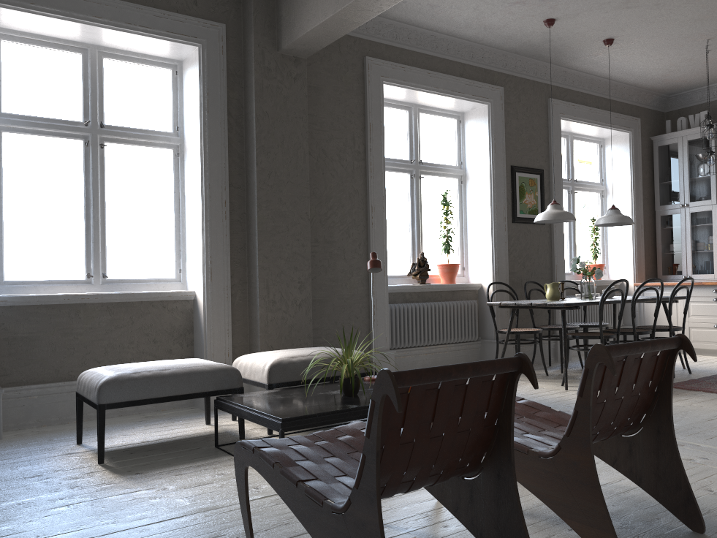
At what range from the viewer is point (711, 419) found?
13.4 ft

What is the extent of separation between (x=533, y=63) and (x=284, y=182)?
136 inches

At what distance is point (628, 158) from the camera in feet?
26.6

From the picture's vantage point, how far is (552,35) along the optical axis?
20.5 ft

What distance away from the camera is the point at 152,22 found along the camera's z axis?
4.80 meters

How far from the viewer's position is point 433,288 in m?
6.44

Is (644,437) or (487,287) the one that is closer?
(644,437)

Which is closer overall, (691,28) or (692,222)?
(691,28)

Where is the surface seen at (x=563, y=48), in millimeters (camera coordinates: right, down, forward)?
(2110, -2272, 6601)

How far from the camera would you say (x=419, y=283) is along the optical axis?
253 inches

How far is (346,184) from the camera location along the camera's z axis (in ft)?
18.8

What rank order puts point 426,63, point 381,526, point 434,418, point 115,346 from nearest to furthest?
point 381,526 < point 434,418 < point 115,346 < point 426,63

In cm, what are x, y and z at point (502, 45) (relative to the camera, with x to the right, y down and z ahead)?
(146, -226, 651)

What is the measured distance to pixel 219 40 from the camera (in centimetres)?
508

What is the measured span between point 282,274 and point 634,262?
5047mm

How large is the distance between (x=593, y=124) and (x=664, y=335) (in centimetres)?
269

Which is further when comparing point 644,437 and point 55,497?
point 55,497

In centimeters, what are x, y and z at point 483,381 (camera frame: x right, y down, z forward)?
(36, 32, 186)

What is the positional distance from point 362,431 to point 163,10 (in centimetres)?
376

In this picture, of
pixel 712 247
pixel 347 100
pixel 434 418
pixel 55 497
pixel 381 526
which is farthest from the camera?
pixel 712 247

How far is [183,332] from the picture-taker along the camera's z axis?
5095 mm

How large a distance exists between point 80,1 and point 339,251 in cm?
267

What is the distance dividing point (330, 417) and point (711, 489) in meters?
1.75
